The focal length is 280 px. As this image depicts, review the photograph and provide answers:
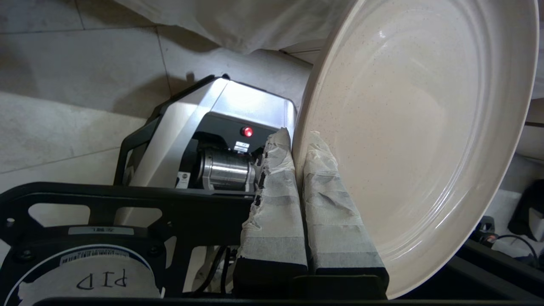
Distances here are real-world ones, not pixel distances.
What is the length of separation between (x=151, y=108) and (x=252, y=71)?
36.8 cm

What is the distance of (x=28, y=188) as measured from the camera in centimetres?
19.8

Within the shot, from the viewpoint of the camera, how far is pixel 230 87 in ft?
2.354

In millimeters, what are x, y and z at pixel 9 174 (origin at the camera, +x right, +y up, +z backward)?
(-705, -47, -731)

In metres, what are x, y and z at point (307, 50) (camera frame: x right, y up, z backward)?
(0.110, 0.327, -0.843)

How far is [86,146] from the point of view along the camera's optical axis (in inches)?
31.60

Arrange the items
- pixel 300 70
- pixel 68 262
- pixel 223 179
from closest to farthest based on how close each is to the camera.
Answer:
pixel 68 262
pixel 223 179
pixel 300 70

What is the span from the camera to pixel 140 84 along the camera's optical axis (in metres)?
0.829

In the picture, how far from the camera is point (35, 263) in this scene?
189 millimetres

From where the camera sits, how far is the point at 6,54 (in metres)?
0.671

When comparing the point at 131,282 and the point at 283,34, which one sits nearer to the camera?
the point at 131,282

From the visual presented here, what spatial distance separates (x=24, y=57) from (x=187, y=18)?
43.6 cm

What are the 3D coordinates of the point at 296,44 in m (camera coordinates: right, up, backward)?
(0.073, 0.332, -0.807)

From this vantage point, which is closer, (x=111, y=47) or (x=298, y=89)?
(x=111, y=47)

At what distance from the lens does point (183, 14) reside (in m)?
0.626

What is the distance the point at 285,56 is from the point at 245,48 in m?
0.341

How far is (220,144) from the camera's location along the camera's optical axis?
776 mm

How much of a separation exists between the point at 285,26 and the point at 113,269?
0.607 meters

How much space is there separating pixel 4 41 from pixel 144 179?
0.478 metres

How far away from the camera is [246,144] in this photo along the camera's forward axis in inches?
30.76

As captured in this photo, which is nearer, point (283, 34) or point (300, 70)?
point (283, 34)

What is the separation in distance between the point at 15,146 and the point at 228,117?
572mm

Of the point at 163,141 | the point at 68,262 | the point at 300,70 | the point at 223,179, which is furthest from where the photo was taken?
the point at 300,70
